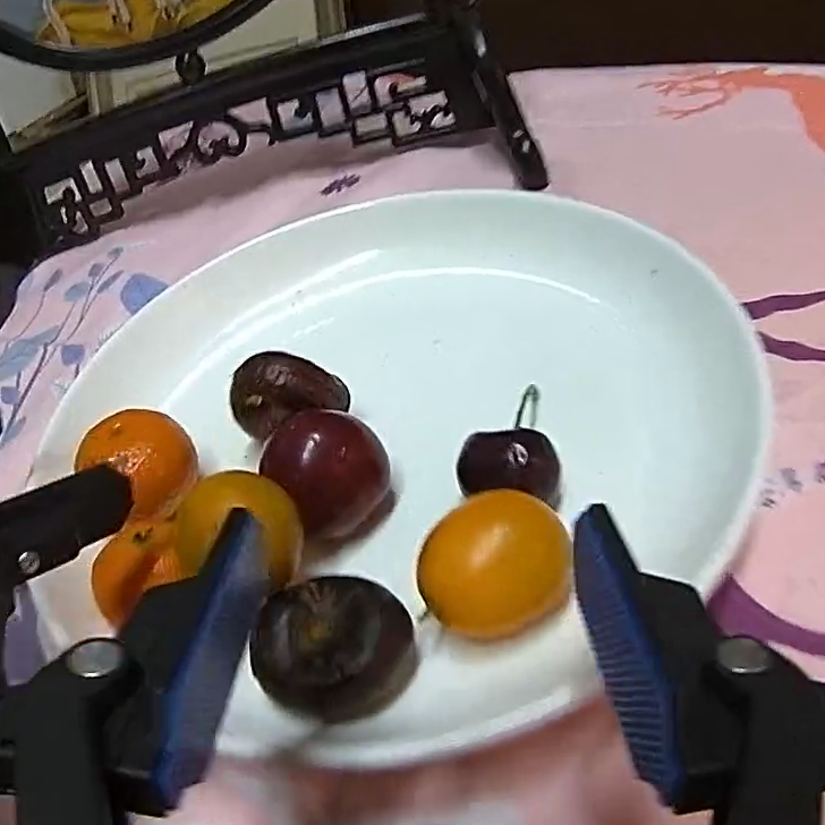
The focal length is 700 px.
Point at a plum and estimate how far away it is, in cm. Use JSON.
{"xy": [326, 474], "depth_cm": 19.8}
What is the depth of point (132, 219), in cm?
47.1
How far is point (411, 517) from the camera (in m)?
0.218
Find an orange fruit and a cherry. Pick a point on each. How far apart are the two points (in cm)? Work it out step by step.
Orange fruit: pixel (493, 561), depth ≈ 16.1 cm
Cherry: pixel (508, 462), depth ≈ 19.3 cm
Difference across the image ≈ 2.0 cm
Depth difference = 19.3 − 16.1 = 3.2 cm
Straight-line distance = √(difference across the image² + depth difference²) = √(2.0² + 3.2²) = 3.8 cm
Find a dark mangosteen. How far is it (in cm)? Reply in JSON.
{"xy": [332, 646], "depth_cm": 15.7}
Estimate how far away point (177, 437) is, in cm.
22.5
